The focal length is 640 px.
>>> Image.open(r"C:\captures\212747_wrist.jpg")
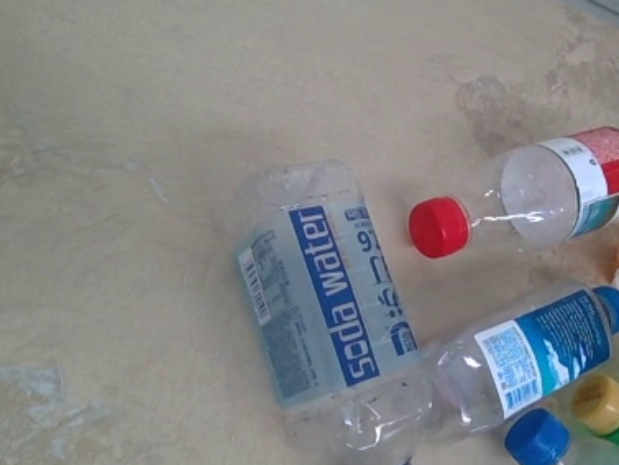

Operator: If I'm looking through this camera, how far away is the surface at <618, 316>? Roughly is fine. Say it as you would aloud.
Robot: Thirty-six centimetres.
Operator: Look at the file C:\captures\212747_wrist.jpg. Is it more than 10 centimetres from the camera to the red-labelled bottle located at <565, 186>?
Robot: Yes.
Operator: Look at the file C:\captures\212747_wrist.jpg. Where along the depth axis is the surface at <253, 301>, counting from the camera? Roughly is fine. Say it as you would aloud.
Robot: Twenty-nine centimetres.
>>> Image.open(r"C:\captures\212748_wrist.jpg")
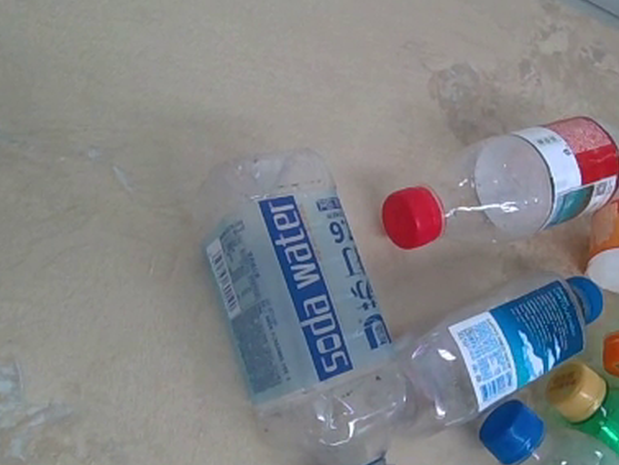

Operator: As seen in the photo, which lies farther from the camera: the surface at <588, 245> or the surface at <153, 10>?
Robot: The surface at <588, 245>.
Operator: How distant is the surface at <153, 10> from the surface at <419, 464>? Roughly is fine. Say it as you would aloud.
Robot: Twenty-seven centimetres.
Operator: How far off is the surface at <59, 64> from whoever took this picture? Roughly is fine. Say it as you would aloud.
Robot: Thirty-one centimetres.
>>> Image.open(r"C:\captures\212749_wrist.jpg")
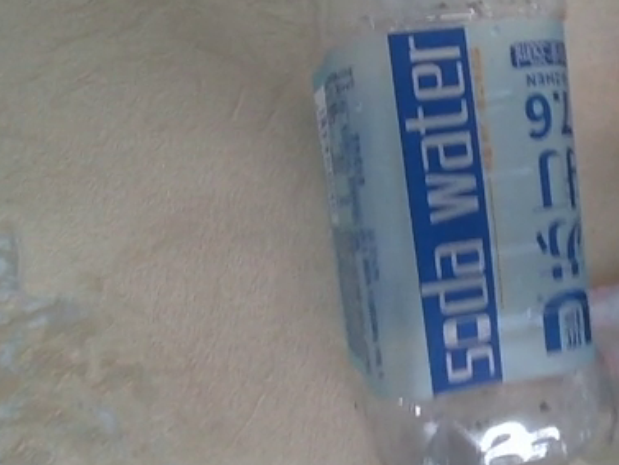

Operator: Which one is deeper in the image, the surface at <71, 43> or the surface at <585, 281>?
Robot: The surface at <71, 43>.
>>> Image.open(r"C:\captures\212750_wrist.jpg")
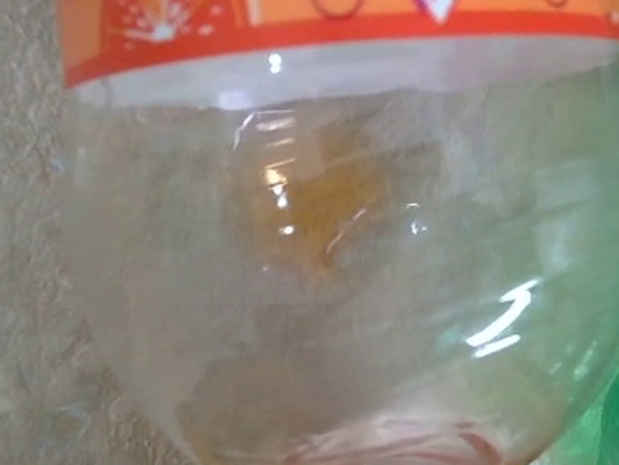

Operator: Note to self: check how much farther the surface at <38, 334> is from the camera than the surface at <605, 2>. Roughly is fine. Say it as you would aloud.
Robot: Five centimetres.
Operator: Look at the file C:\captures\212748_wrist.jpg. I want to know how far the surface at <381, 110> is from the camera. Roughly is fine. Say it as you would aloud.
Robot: Forty centimetres.
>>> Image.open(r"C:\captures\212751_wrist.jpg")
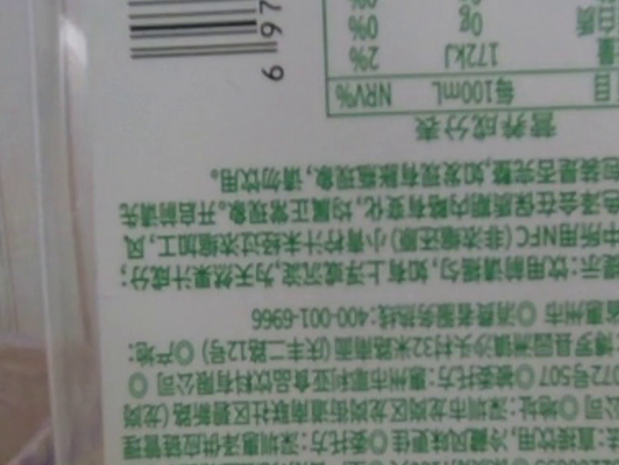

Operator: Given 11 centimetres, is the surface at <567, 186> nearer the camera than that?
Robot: Yes.
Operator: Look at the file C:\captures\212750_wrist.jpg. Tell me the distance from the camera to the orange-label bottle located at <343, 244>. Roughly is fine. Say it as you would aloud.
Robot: Six centimetres.
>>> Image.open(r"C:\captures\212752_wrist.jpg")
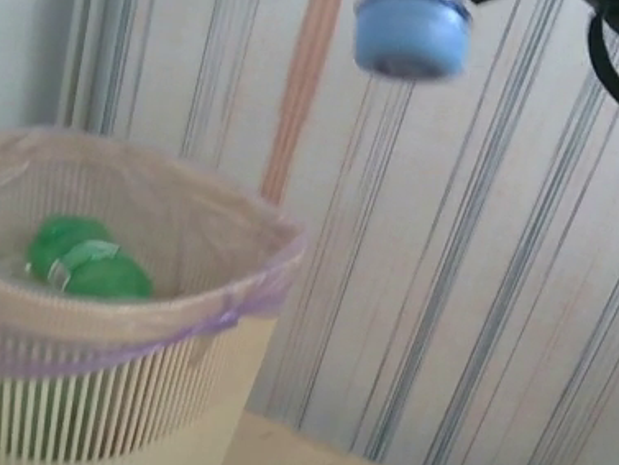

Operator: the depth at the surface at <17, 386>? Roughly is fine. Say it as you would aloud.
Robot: Thirty-three centimetres.
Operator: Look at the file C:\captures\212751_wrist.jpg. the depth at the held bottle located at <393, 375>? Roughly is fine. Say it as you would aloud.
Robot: Five centimetres.
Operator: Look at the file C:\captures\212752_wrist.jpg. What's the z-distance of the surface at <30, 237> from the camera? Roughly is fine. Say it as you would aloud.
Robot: Fifty-three centimetres.
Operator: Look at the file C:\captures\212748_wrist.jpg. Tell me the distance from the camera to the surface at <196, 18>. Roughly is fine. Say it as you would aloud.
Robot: Thirty-six centimetres.
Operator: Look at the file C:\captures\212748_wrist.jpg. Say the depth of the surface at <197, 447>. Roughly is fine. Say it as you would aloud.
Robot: Twenty-seven centimetres.
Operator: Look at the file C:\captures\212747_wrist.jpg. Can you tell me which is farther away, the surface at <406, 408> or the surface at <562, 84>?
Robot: The surface at <562, 84>.
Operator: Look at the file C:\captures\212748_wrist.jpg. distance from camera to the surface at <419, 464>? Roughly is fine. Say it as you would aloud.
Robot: Thirty-one centimetres.
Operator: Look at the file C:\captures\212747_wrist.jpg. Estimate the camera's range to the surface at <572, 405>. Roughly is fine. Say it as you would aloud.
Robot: Thirty-five centimetres.
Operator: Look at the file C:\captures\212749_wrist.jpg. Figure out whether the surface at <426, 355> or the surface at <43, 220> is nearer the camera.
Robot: The surface at <426, 355>.
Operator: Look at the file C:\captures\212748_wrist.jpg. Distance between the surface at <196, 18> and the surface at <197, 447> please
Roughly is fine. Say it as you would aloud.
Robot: Twenty-two centimetres.
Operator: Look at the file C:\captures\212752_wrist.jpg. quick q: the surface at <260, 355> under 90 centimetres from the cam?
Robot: Yes.
